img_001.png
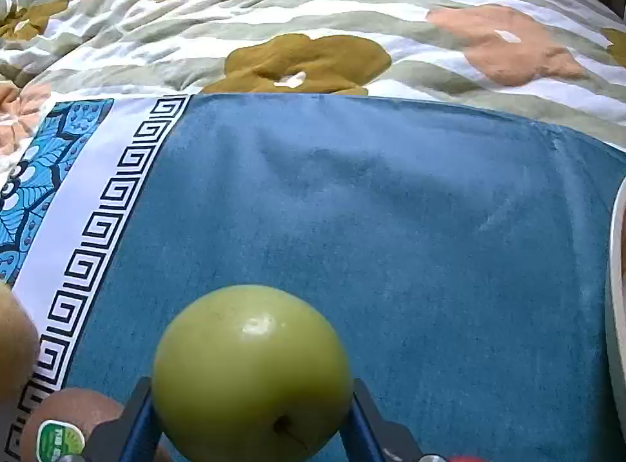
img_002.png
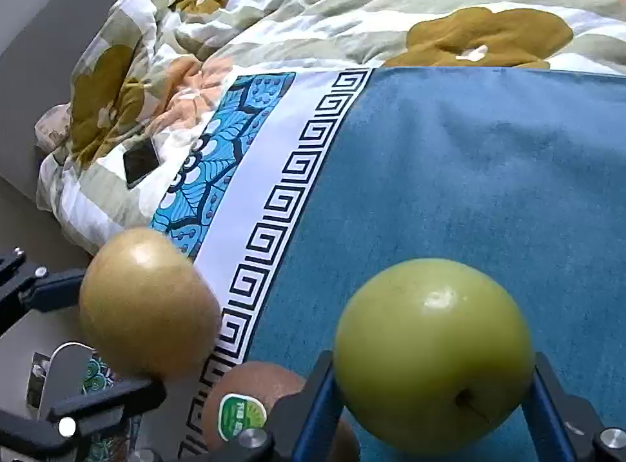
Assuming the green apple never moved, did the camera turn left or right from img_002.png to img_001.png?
right
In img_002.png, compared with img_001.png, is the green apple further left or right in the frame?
right
